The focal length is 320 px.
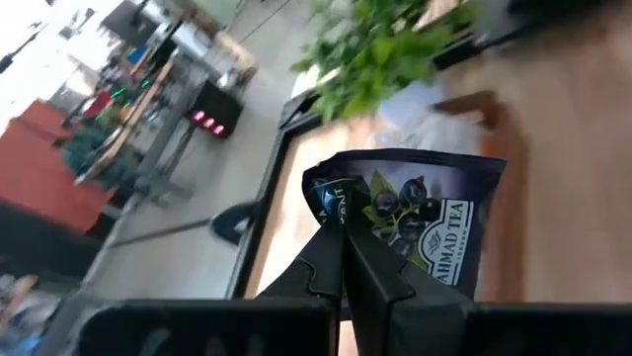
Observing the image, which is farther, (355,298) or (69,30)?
(69,30)

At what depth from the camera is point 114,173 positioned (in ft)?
9.911

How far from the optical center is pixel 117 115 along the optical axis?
3.093 metres

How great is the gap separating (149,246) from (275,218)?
337.0 cm

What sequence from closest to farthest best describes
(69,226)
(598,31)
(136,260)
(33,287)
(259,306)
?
1. (259,306)
2. (598,31)
3. (33,287)
4. (136,260)
5. (69,226)

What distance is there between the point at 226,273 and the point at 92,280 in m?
3.008

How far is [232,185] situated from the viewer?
2742 mm

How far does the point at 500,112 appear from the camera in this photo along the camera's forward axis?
10.88 inches

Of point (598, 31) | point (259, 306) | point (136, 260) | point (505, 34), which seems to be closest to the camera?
point (259, 306)

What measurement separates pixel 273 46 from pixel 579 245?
4102 mm

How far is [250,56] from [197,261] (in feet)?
9.301

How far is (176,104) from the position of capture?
330.6cm

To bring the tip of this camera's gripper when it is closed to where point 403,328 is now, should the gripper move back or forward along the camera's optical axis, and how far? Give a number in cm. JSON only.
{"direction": "back", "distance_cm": 5.4}

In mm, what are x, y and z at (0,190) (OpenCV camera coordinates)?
(-3305, 98, 3295)

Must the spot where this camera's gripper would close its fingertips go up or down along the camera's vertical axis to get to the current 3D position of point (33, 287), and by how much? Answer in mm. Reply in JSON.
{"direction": "down", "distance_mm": 857}

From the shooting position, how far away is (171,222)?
3289 millimetres

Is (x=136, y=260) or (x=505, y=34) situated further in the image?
(x=136, y=260)

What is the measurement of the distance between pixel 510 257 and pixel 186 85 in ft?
12.513

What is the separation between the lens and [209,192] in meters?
3.000

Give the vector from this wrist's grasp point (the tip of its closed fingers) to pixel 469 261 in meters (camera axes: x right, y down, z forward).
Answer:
(0.046, 0.011, 0.008)

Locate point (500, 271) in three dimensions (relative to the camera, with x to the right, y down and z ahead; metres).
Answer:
(0.123, 0.061, 0.215)

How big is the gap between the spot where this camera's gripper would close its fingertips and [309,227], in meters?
0.273

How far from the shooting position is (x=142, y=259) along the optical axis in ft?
10.671

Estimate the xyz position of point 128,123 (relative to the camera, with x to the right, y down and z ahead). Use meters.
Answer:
(-1.753, -0.535, 2.938)

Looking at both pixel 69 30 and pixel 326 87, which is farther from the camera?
pixel 69 30

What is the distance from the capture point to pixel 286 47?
3593 millimetres

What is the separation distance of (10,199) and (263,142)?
2.880 meters
